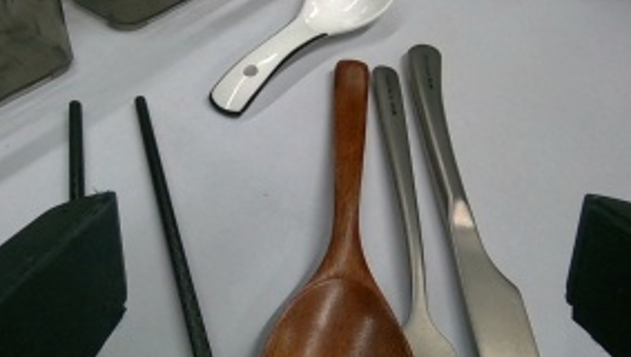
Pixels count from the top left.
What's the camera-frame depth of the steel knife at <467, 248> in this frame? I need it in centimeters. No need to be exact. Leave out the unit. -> 17
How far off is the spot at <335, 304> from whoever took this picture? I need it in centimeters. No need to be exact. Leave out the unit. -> 14
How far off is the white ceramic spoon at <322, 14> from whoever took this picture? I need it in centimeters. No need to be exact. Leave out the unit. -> 24
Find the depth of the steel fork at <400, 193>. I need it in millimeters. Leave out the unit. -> 183
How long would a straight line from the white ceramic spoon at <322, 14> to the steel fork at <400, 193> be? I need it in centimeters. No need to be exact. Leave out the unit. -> 11
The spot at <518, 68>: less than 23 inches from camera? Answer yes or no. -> Yes.
